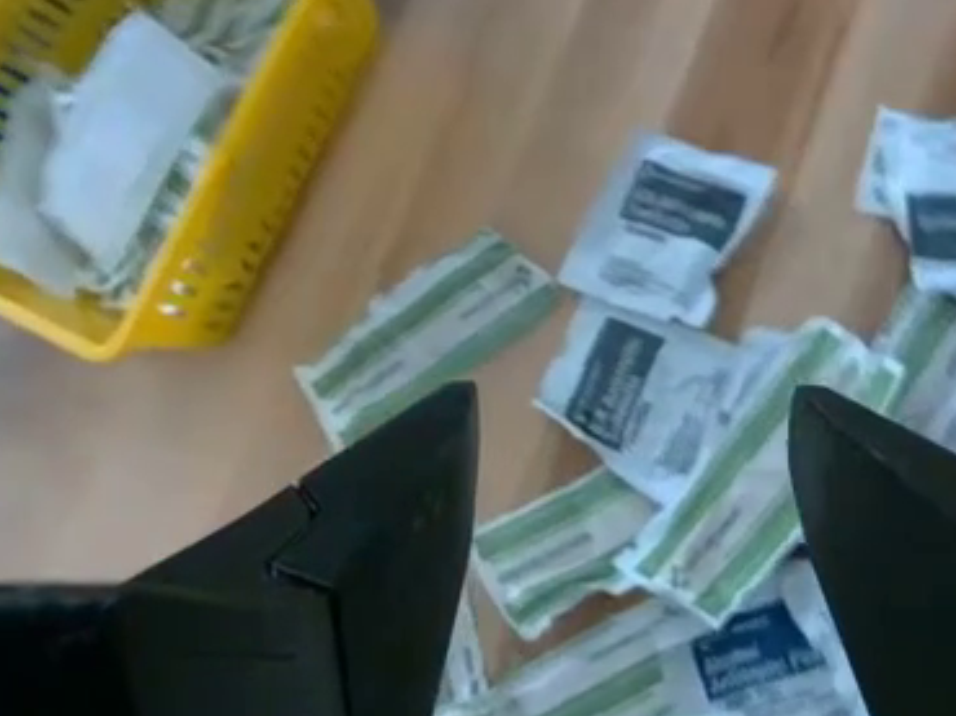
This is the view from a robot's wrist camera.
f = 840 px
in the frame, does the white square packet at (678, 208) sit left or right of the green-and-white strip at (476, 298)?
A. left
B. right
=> B
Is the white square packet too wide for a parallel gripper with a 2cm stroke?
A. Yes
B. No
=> A
